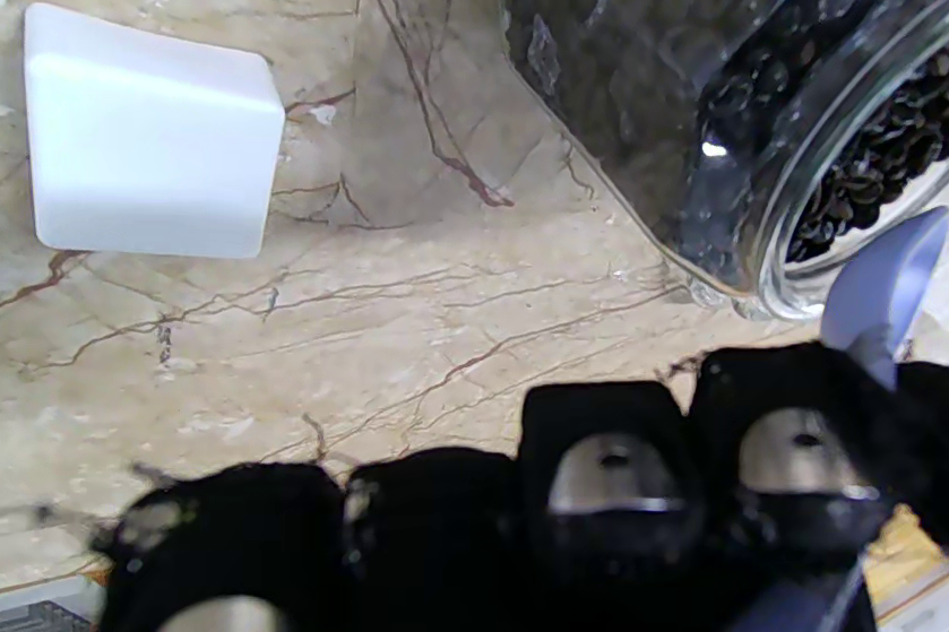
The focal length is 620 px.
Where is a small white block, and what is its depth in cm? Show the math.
Pixel: (154, 109)
Endpoints: (145, 252), (156, 35)
Size in pixels = √((156 - 145)² + (252 - 35)²) = 217 px
Physical size ≈ 6.1 cm
Depth = focal length · physical size / size in pixels = 620 · 6.1 / 217 = 17.4 cm
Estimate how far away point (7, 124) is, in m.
0.171
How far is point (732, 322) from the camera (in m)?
0.461
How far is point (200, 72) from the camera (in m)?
0.168
